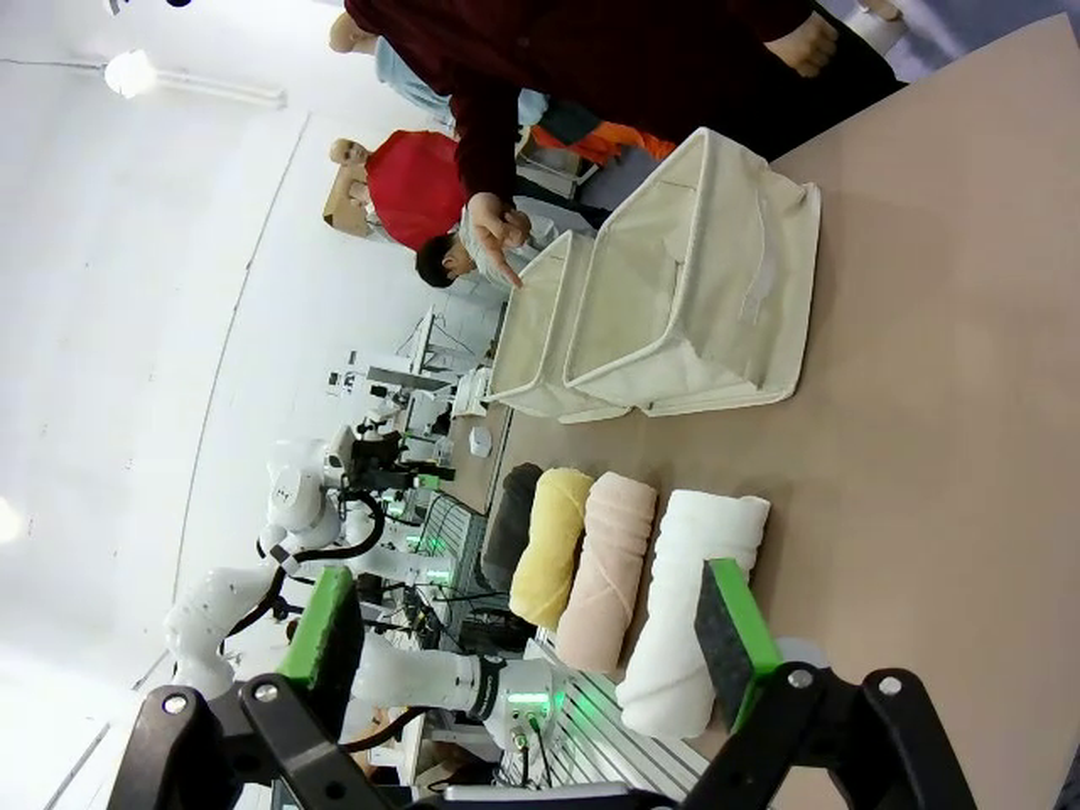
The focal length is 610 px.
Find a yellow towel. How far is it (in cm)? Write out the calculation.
Pixel: (545, 569)
Edges: (532, 622), (570, 470)
Apparent size = √((570 - 532)² + (622 - 470)²) = 157 px
Actual size ≈ 21.2 cm
Depth = focal length · actual size / apparent size = 610 · 21.2 / 157 = 82.4 cm
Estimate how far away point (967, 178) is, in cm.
34.9
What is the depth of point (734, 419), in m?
0.576
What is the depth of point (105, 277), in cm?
428.2
